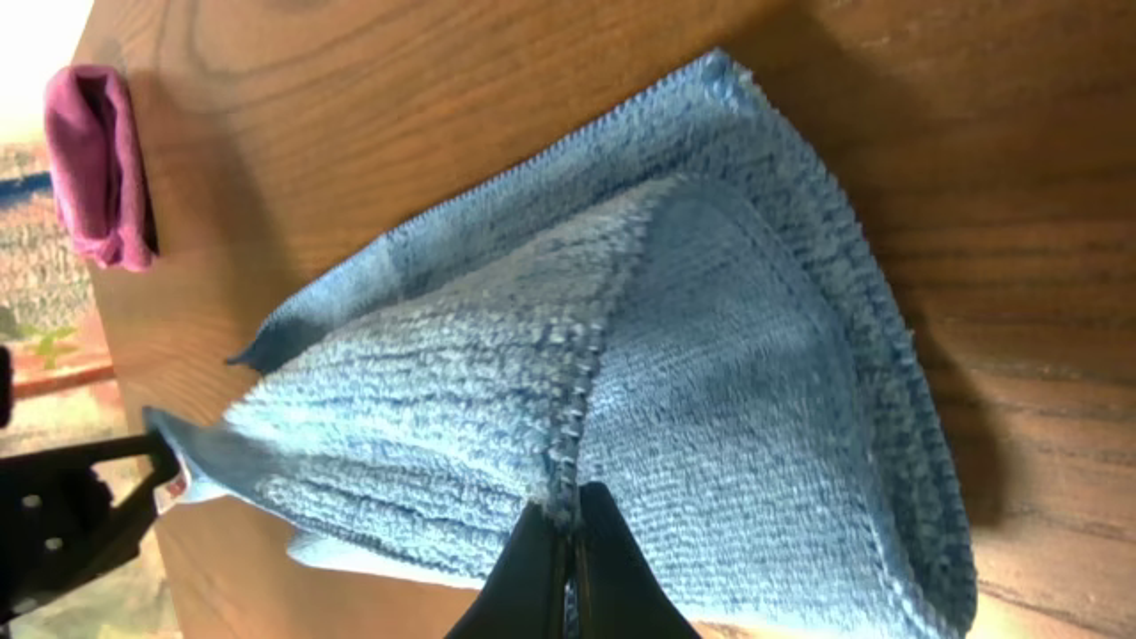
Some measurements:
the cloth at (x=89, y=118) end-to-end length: 0.15 metres.
